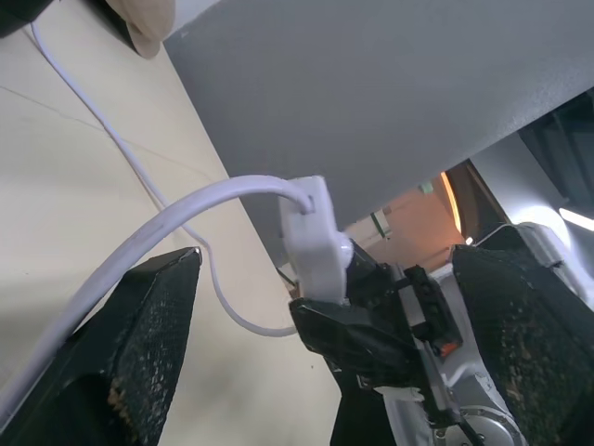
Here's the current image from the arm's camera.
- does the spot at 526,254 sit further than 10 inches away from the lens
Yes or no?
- No.
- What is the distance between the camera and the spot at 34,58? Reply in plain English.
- About 11.7 inches from the camera.
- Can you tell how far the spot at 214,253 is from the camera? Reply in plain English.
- Maybe 16.6 inches.
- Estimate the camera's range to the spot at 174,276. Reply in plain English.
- It's about 3.2 inches away.
